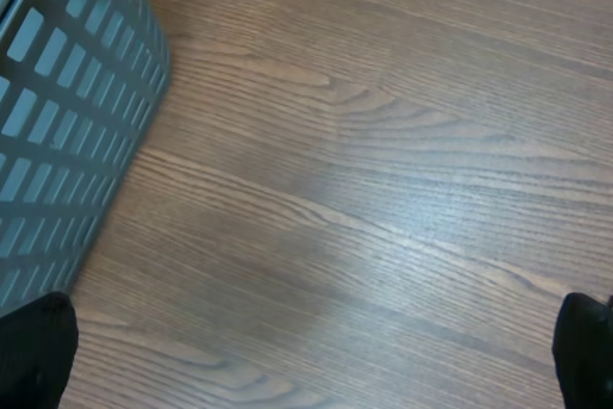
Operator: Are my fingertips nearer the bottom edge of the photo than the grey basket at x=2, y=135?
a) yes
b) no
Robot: a
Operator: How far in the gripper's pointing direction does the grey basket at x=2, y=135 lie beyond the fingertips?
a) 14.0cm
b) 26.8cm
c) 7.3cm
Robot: a
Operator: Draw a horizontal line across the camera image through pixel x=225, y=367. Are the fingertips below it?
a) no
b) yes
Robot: a
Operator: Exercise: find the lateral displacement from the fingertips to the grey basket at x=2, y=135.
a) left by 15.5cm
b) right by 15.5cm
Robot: a
